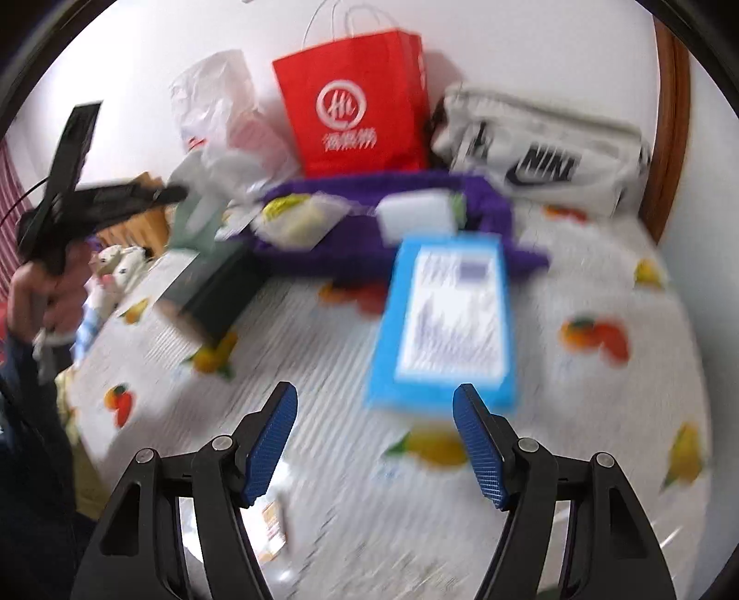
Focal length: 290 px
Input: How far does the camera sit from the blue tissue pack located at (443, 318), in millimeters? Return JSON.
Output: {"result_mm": 184}
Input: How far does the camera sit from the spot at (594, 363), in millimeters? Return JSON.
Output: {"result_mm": 194}
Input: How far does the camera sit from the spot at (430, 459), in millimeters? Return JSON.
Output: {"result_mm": 177}
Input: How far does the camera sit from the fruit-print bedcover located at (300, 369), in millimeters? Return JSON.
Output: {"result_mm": 244}
